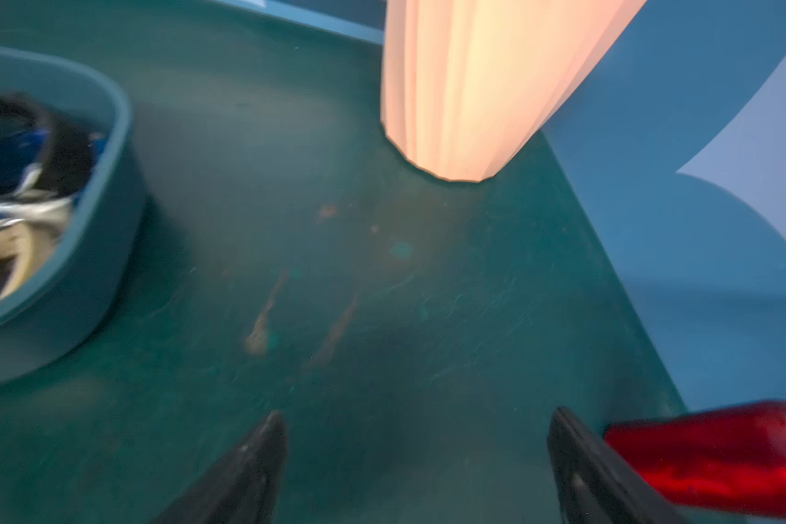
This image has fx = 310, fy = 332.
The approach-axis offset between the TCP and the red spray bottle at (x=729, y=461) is 3.9 cm.
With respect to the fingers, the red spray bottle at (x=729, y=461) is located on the right.
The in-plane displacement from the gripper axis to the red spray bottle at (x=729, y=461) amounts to 16.9 cm right and 7.2 cm down.
